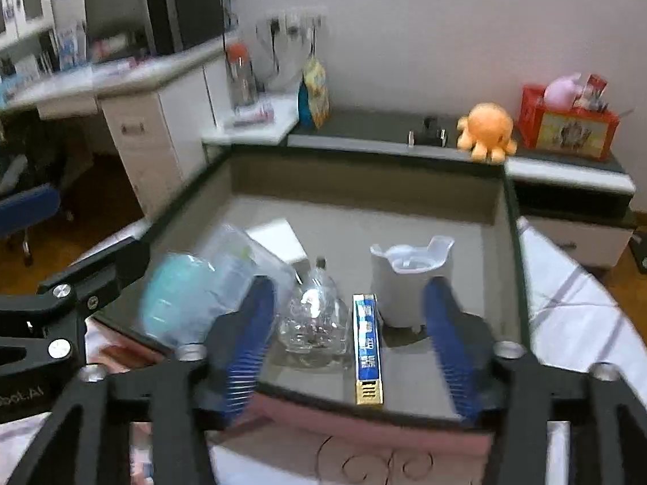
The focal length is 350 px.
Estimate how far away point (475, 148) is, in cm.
100.9
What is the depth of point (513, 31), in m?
1.026
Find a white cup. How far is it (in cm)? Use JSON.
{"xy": [411, 273], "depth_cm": 20.7}
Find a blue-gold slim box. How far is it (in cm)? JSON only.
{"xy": [368, 347], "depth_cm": 19.8}
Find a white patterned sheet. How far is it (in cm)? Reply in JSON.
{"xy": [571, 319], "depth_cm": 21.5}
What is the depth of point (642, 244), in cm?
113.3
